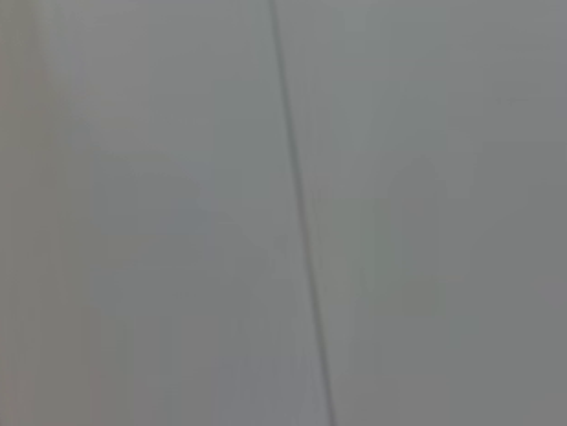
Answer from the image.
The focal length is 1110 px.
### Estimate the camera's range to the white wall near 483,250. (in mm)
590

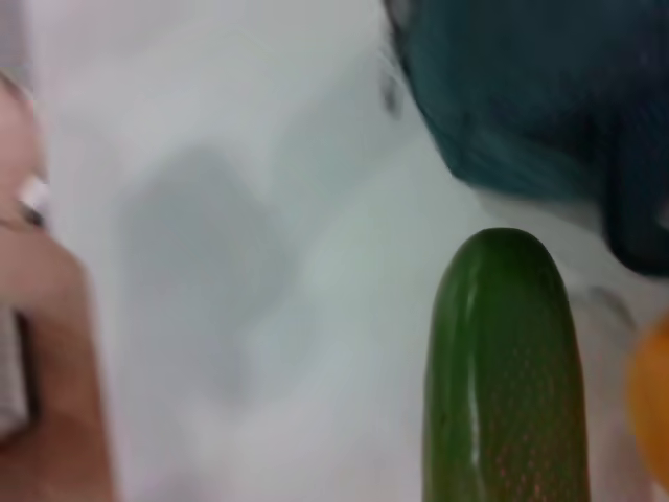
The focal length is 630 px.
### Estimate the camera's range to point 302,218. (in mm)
348

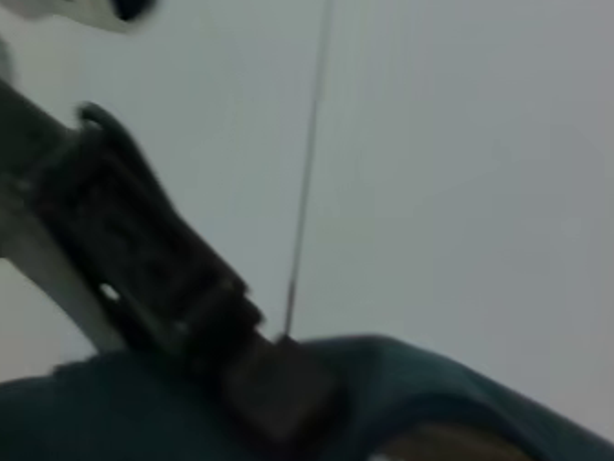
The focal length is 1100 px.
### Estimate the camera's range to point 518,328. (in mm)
490

